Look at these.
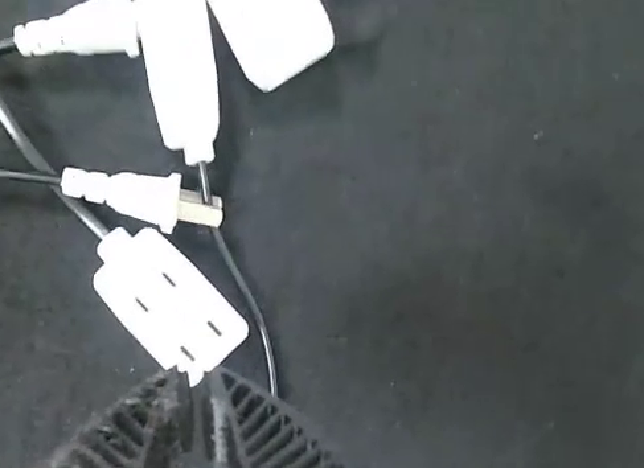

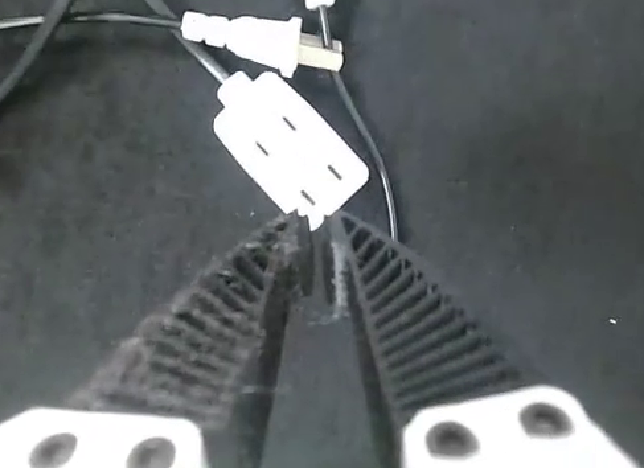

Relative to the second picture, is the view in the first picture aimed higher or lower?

higher

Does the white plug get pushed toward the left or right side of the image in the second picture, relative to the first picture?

right

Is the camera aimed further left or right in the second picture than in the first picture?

left

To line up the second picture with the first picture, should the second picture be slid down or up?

down

